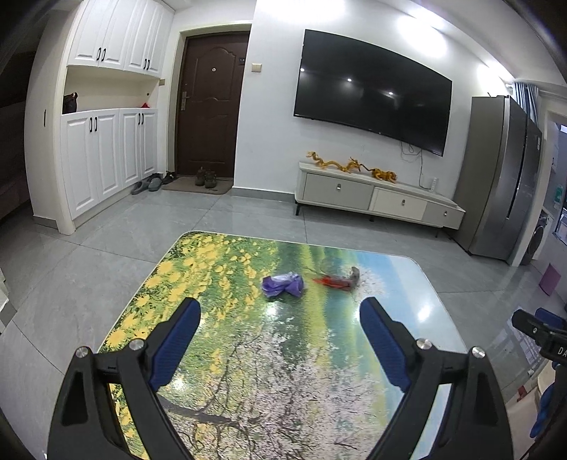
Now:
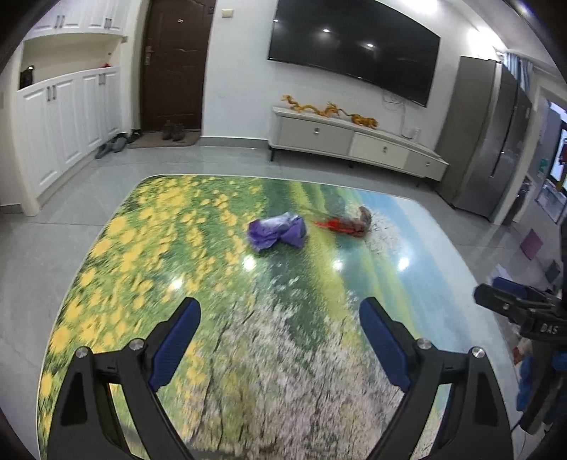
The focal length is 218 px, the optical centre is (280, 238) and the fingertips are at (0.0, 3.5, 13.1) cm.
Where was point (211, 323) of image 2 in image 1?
[230, 339]
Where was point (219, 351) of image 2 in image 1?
[233, 356]
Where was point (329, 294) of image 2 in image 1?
[314, 330]
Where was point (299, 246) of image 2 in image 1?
[298, 296]
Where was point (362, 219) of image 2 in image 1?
[350, 278]
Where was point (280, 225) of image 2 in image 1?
[284, 280]
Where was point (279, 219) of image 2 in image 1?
[284, 276]
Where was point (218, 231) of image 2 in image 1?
[242, 281]
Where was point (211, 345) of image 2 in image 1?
[228, 352]
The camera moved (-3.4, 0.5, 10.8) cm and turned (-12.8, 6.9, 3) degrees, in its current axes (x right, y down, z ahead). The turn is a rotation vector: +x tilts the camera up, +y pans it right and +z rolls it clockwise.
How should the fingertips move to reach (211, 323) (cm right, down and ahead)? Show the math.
In image 1: (230, 339)
Lens distortion: too large to triangulate
Estimated depth ~ 17.4 cm
Right of the camera ~ -6.1 cm
Down from the camera ~ 7.4 cm
From the fingertips = (right, down, depth) - fingertips = (-6.1, 7.4, 17.4) - (0.0, 3.5, 13.1) = (-6.1, 3.9, 4.3) cm
Between the fingers? no
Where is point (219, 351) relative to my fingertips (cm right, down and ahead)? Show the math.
In image 1: (233, 356)
Lens distortion: too large to triangulate
Estimated depth ~ 15.6 cm
Right of the camera ~ -4.9 cm
Down from the camera ~ 9.2 cm
From the fingertips = (right, down, depth) - fingertips = (-4.9, 9.2, 15.6) - (0.0, 3.5, 13.1) = (-4.9, 5.7, 2.5) cm
Between the fingers? no
